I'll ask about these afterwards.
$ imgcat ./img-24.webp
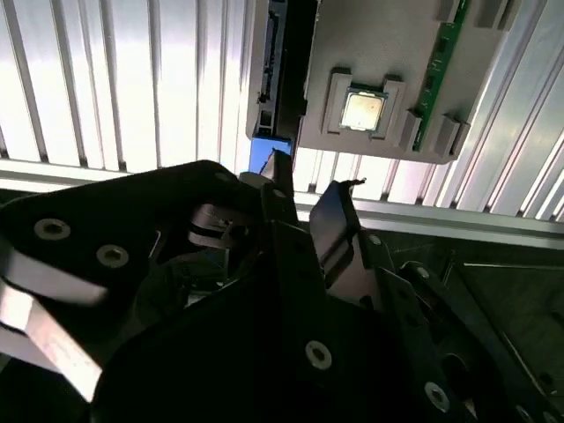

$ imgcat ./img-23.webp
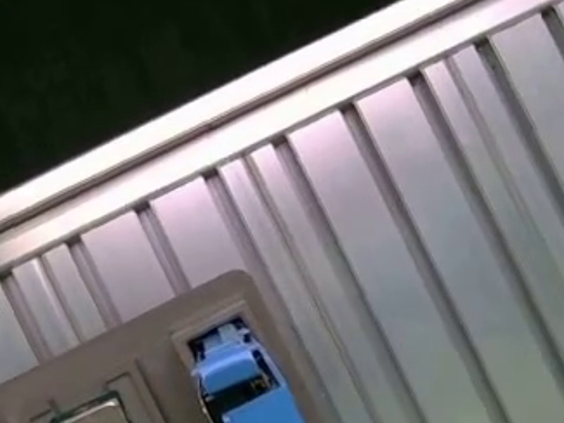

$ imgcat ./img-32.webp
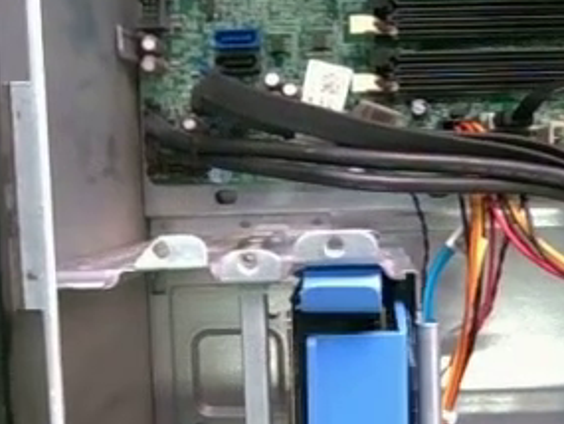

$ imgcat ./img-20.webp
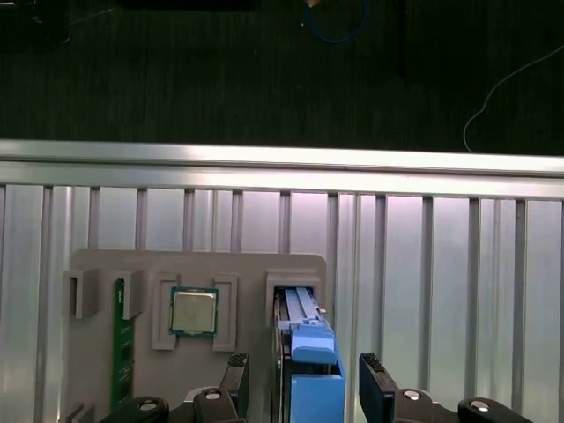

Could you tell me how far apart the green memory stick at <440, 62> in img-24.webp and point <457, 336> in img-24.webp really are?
Looks like 25.5 cm.

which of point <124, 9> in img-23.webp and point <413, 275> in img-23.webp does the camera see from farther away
I think point <124, 9> in img-23.webp.

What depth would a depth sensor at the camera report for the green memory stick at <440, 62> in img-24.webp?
The green memory stick at <440, 62> in img-24.webp sits about 28.3 cm away.

